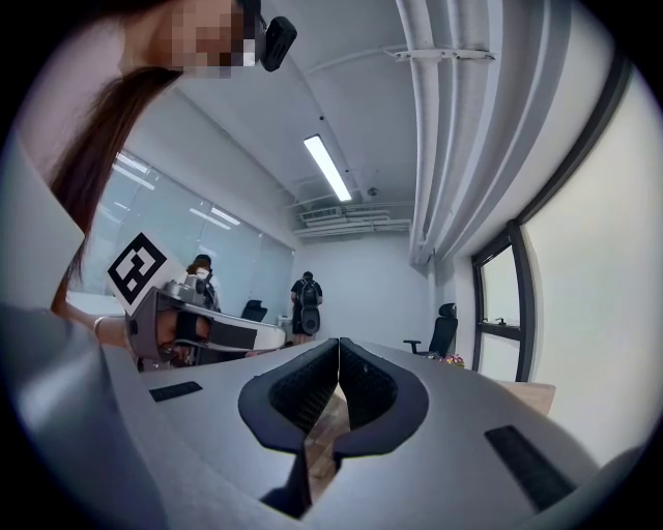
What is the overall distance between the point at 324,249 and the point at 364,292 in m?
1.399

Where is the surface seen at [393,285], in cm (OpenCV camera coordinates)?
(110.1, 43.0, 296.5)

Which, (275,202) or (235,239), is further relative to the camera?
(275,202)

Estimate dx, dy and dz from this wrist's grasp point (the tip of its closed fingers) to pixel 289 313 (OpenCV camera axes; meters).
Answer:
(-1.088, 1.099, 3.336)

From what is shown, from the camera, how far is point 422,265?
2852 mm

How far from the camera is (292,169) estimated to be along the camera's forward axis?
2.570m

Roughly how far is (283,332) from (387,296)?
304.7cm

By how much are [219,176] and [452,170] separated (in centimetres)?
302.0

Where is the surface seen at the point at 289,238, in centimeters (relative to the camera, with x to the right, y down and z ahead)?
(-113.6, -59.3, 363.6)

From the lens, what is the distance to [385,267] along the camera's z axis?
10.219 ft

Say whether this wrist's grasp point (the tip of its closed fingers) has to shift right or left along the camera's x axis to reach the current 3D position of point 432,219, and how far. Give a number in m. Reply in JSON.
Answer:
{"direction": "right", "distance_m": 1.010}

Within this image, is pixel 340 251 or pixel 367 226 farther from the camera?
pixel 340 251

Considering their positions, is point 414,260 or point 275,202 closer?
point 414,260

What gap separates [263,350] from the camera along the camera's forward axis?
0.131 meters

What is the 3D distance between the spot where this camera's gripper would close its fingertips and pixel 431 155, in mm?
1126

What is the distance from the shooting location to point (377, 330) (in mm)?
2845

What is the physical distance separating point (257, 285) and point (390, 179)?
313.3cm

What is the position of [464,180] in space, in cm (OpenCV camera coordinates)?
(97.2, -63.2, 91.6)

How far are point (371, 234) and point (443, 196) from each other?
7.762ft

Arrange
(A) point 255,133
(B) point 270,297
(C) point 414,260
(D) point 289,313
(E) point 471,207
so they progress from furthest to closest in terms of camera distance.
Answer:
(D) point 289,313
(B) point 270,297
(C) point 414,260
(A) point 255,133
(E) point 471,207

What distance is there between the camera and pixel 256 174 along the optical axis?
2.655 metres

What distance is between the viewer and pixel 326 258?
144.80 inches

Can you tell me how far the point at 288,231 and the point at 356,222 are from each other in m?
1.635

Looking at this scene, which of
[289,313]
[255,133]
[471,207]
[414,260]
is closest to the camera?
[471,207]

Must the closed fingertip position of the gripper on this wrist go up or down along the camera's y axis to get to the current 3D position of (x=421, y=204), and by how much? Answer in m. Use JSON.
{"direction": "up", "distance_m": 0.566}

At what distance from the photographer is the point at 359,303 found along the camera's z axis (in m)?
3.107

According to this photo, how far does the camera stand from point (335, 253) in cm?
363.7
